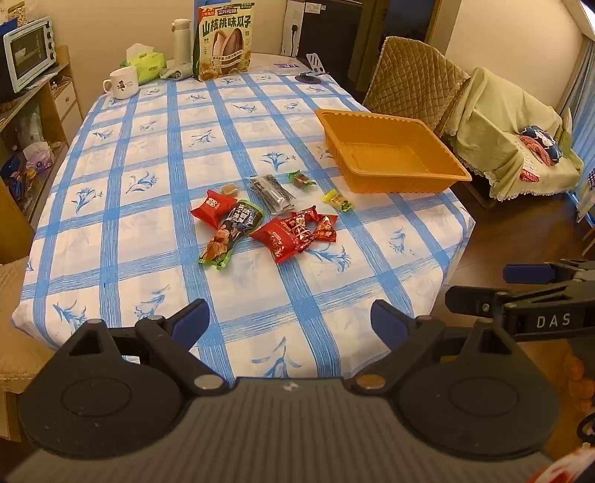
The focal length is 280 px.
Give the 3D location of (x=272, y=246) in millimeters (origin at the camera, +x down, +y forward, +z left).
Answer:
(14, 348, 23)

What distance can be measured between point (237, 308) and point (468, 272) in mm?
1515

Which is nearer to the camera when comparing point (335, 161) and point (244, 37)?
point (335, 161)

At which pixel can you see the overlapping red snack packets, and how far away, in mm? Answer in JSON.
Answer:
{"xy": [294, 232], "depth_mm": 373}

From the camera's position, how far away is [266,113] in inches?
24.31

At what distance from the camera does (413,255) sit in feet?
1.286

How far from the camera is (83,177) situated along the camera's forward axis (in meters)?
0.415

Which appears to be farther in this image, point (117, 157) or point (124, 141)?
point (124, 141)

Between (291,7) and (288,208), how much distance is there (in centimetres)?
131.3

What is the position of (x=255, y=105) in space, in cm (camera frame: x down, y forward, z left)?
(-32.4, 63.8, 8.8)

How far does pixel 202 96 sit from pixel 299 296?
608 millimetres

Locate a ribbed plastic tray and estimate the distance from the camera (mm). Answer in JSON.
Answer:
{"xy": [390, 148], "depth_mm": 583}

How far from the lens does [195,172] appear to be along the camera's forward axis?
44.8cm

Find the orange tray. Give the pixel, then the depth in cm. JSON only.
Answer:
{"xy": [390, 182], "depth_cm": 44.2}

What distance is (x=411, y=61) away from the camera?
2.949 ft

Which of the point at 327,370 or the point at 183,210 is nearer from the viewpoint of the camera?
the point at 327,370

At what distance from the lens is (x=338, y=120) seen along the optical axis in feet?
1.749

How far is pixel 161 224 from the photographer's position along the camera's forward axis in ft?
1.217

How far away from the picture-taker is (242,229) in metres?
0.367

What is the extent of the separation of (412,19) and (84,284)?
11.118ft
